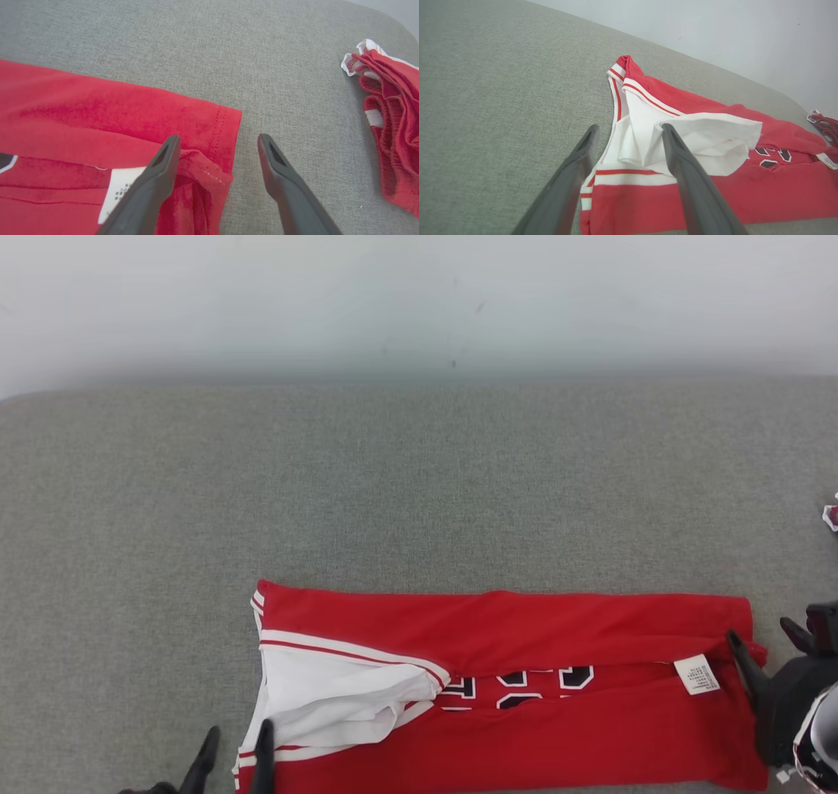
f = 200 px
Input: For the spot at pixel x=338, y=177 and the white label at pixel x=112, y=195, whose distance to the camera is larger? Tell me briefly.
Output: That's the spot at pixel x=338, y=177.
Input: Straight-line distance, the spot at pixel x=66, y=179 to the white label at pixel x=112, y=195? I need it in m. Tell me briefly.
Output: Roughly 0.042m.
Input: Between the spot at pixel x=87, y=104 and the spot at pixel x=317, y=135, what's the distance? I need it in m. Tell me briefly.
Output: Roughly 0.183m in a straight line.
